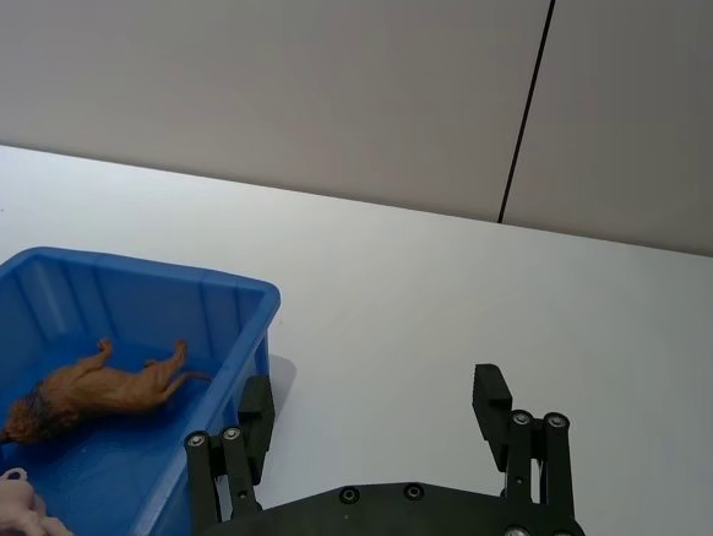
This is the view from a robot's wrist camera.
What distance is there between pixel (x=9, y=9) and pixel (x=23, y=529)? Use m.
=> Roughly 0.532 metres
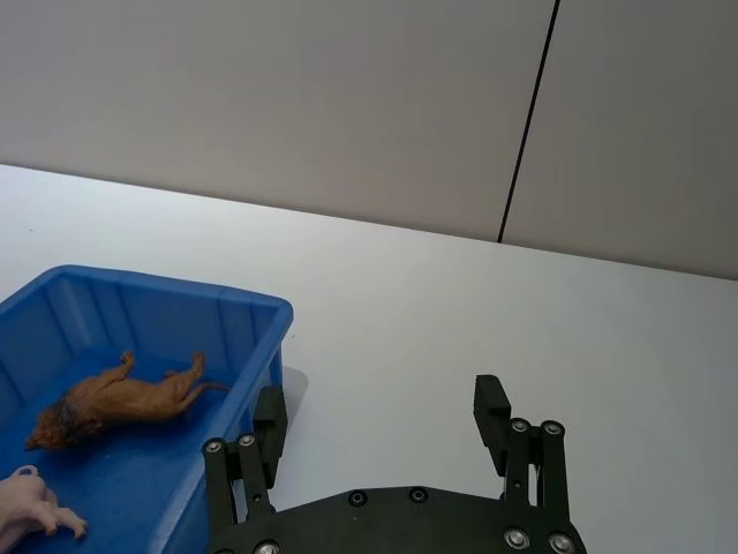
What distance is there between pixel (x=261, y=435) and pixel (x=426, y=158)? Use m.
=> Roughly 0.395 metres
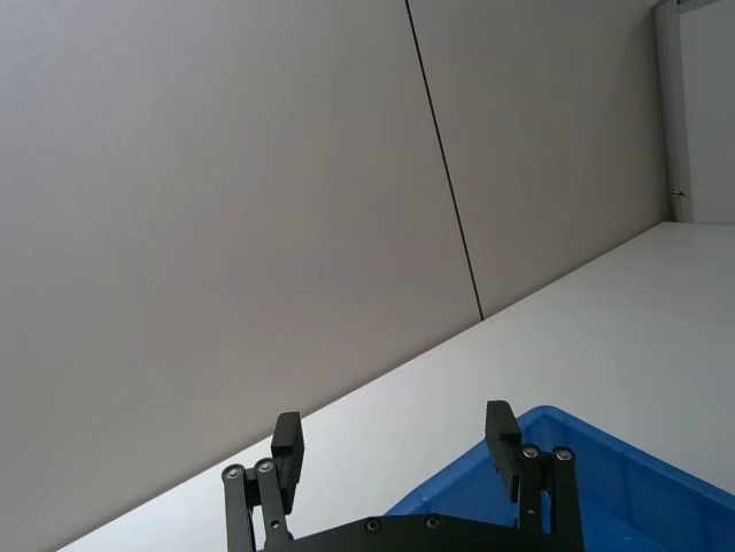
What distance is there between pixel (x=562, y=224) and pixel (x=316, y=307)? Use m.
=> Roughly 0.406 metres
